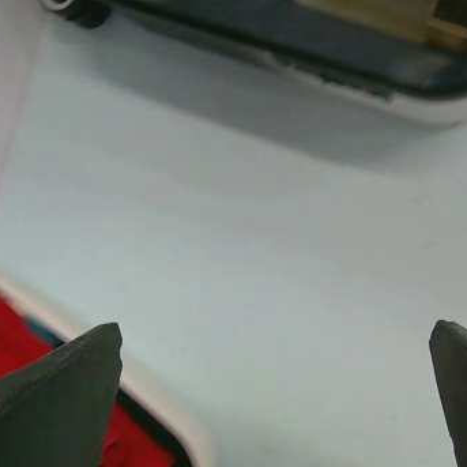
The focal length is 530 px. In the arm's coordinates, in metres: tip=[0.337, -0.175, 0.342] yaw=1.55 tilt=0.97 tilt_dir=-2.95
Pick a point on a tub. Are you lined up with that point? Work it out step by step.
Tub: pixel (188, 430)
Where the gripper would land if lowered straight down: (390, 303)
Gap right in the picture ~ -0.164 m
Gap up in the picture ~ -0.107 m
Picture right, in the arm's axes = (cos(yaw), sin(yaw)) = (cos(1.55), sin(1.55)) = (0.021, 1.000)
Picture up, in the arm's axes = (-sin(yaw), cos(yaw)) = (-1.000, 0.021)
Move = gap right * picture right + gap up * picture up = -0.164 * (0.021, 1.000) + (-0.107) * (-1.000, 0.021) = (0.104, -0.166) m
Target = tip + move = (0.337, -0.175) + (0.104, -0.166) = (0.441, -0.341) m
Distance to move = sqrt(0.104**2 + (-0.166)**2) = 0.196 m
Lined up (within 0.02 m)? 0.196 >= 0.02, so no
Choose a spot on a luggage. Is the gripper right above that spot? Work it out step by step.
Luggage: pixel (414, 97)
Where the gripper would land if lowered straight down: (390, 303)
Gap right in the picture ~ 0.029 m
Gap up in the picture ~ 0.139 m
Picture right, in the arm's axes = (cos(yaw), sin(yaw)) = (cos(1.55), sin(1.55)) = (0.021, 1.000)
Picture up, in the arm's axes = (-sin(yaw), cos(yaw)) = (-1.000, 0.021)
Move = gap right * picture right + gap up * picture up = 0.029 * (0.021, 1.000) + 0.139 * (-1.000, 0.021) = (-0.138, 0.032) m
Target = tip + move = (0.337, -0.175) + (-0.138, 0.032) = (0.199, -0.143) m
Distance to move = sqrt((-0.138)**2 + 0.032**2) = 0.142 m
Lined up (within 0.02 m)? 0.142 >= 0.02, so no
